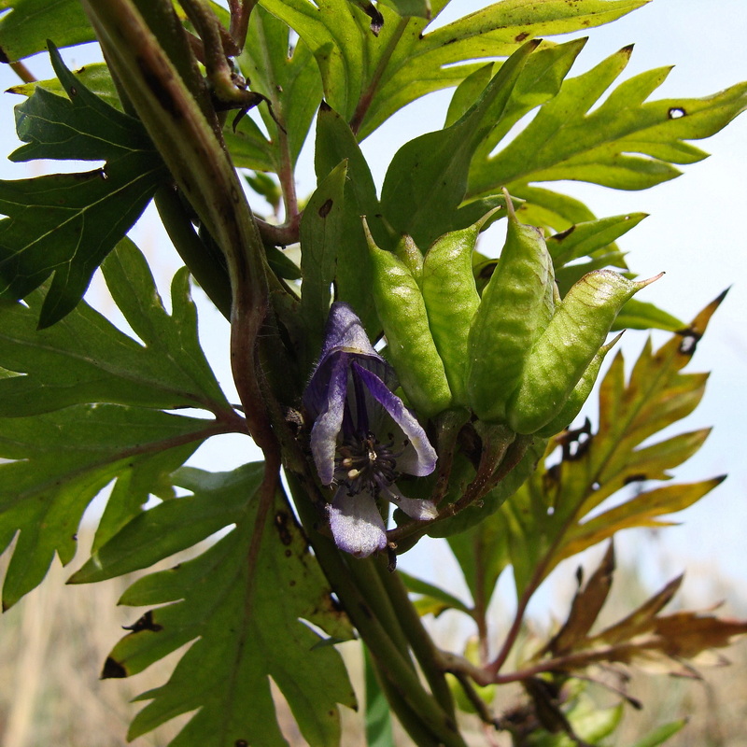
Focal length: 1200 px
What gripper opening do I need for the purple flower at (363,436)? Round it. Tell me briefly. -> About 1 centimeter, judging by the image.
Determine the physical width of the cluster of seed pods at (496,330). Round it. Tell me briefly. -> Just about 2 centimeters.
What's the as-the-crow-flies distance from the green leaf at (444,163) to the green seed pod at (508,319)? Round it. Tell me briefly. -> About 2 centimeters, straight-line.
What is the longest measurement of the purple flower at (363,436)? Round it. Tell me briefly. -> Around 2 centimeters, longest side.
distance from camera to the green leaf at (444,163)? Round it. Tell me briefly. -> It's about 11 centimeters away.
